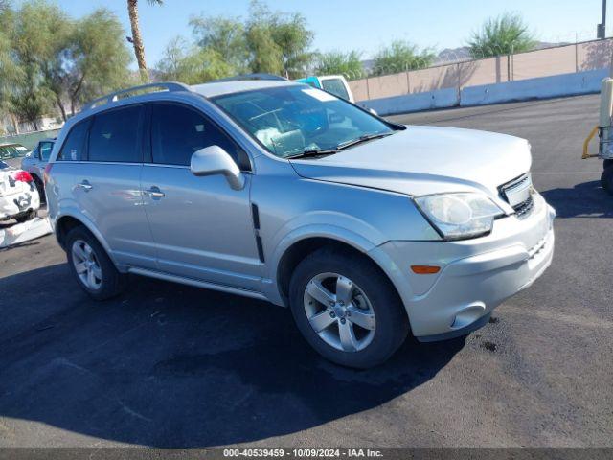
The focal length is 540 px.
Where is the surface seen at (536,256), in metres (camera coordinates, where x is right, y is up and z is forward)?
(1.40, -0.16, 3.27)

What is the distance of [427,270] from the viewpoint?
2969 millimetres

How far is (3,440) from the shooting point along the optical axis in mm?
3293

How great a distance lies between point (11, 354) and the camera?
448cm

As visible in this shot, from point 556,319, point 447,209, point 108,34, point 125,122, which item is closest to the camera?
point 447,209

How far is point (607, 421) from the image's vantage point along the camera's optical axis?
2742 millimetres

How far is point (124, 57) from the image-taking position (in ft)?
126

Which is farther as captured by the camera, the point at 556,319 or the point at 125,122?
the point at 125,122

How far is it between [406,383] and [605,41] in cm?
3631

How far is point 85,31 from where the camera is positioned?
37.4 meters

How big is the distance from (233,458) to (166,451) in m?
0.40

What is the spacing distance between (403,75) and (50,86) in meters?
25.8

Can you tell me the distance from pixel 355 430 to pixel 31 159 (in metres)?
12.2

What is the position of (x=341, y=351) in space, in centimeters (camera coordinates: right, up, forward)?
(23, -79, 350)

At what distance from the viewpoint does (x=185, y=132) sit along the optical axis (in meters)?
4.21

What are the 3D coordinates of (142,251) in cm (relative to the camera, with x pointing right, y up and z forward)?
(-144, -19, 471)

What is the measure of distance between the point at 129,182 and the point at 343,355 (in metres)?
2.36

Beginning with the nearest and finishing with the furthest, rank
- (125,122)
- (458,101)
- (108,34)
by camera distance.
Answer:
(125,122), (458,101), (108,34)

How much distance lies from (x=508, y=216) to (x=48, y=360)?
3.59 metres

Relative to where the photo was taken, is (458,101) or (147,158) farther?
(458,101)

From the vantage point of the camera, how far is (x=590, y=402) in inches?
114

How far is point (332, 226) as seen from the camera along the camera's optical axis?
10.5 feet

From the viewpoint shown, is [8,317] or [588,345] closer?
[588,345]
